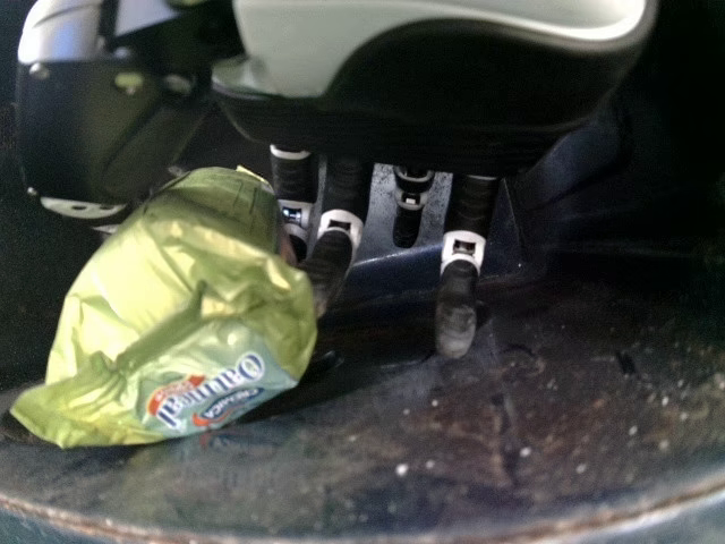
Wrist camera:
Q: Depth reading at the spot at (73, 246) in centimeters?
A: Roughly 25.4 centimeters.
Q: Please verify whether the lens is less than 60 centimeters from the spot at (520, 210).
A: Yep.
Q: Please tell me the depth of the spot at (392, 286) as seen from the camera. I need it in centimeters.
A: Roughly 31.4 centimeters.
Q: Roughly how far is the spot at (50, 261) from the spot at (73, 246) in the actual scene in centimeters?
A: Roughly 2.3 centimeters.
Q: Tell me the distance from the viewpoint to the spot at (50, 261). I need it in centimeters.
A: Roughly 23.4 centimeters.
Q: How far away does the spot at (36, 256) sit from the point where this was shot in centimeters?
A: Roughly 22.4 centimeters.
